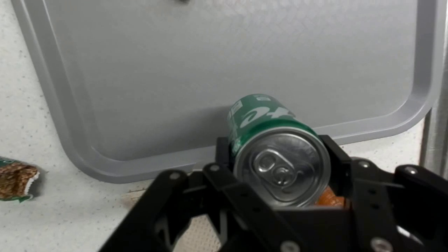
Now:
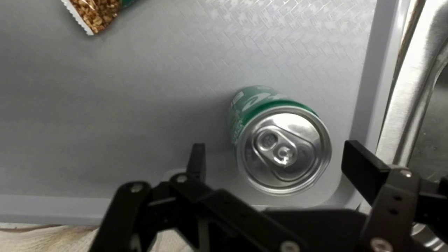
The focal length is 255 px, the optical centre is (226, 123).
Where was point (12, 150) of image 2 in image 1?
[131, 119]
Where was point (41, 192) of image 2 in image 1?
[160, 151]
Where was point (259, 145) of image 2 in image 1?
moved
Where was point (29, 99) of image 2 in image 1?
[138, 71]
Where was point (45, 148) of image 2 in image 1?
[158, 111]
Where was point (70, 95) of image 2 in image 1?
[171, 59]
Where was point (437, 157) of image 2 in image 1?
out of view
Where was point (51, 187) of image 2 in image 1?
[168, 145]
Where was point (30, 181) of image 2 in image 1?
[150, 143]
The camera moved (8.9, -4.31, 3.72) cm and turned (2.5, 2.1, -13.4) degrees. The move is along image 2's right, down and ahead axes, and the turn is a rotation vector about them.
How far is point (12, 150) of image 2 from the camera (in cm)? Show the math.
In image 1: (131, 119)
Lens distortion: small
Without the rotation = (131, 119) rotated by (-2.5, -2.1, 13.4) degrees = (123, 107)
Parallax in x = 123 - 12 = 111 px
Pixels from centre = 123 - 226 = -103 px
Depth = (focal length * move right - pixels from centre * move ahead) / parallax = (255 * 8.9 - (-103) * 3.72) / 111 = (2269.5 - (-383.16)) / 111 = 2652.66 / 111 = 23.9 cm
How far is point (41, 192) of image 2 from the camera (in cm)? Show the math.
In image 1: (160, 151)
Lens distortion: small
Without the rotation = (160, 151) rotated by (-2.5, -2.1, 13.4) degrees = (144, 145)
Parallax in x = 144 - 41 = 103 px
Pixels from centre = 144 - 226 = -82 px
Depth = (focal length * move right - pixels from centre * move ahead) / parallax = (255 * 8.9 - (-82) * 3.72) / 103 = (2269.5 - (-305.04)) / 103 = 2574.54 / 103 = 25.0 cm
